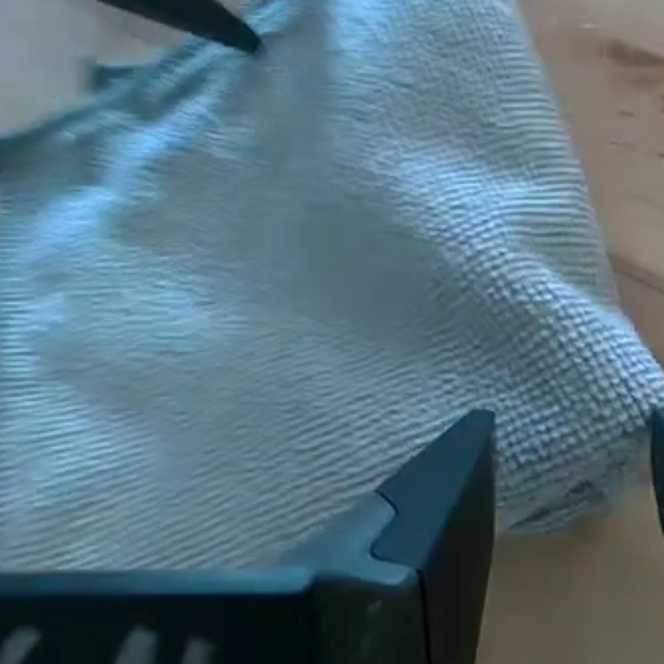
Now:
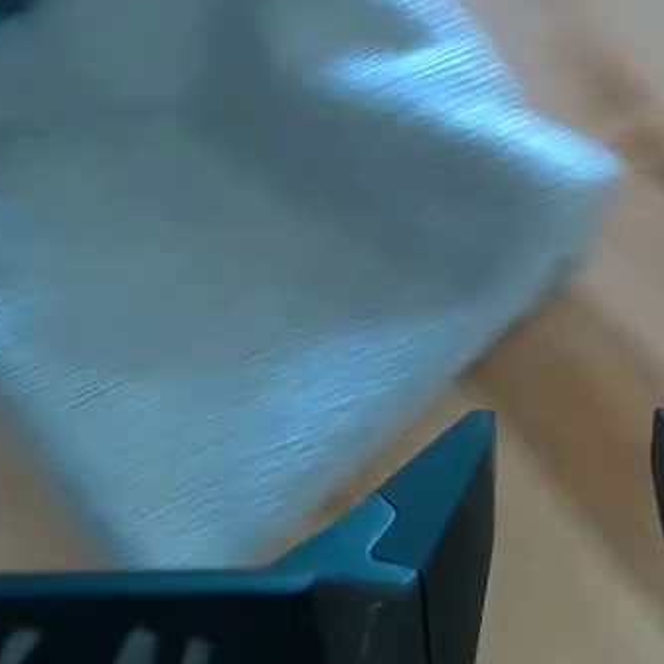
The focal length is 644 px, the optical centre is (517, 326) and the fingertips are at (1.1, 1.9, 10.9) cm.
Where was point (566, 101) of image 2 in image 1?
[592, 85]
